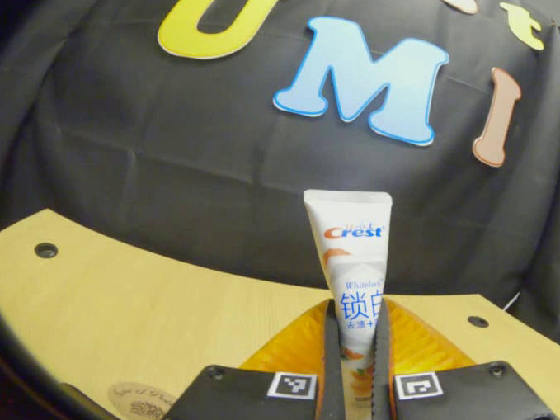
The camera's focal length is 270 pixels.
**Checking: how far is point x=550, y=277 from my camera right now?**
approx. 52.9cm

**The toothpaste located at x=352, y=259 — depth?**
approx. 10.3cm

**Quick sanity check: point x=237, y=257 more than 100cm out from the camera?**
no

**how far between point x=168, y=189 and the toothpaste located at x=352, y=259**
approx. 63.3cm

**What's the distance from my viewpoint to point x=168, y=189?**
approx. 64.3cm

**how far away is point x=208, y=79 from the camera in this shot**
approx. 58.6cm

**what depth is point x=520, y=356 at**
approx. 31.1cm

